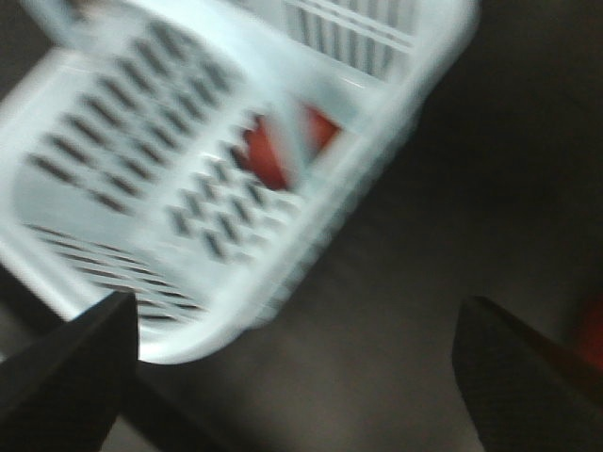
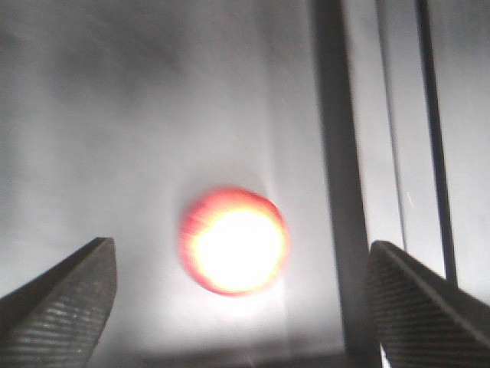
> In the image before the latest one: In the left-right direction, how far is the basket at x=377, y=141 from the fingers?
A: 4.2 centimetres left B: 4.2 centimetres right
B
